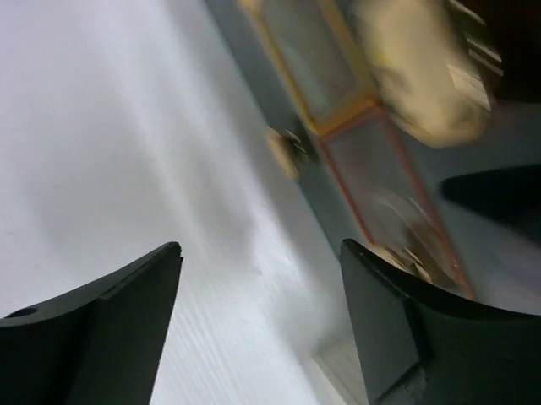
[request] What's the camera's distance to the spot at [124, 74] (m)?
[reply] 0.251
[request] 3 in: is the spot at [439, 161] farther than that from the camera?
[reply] yes
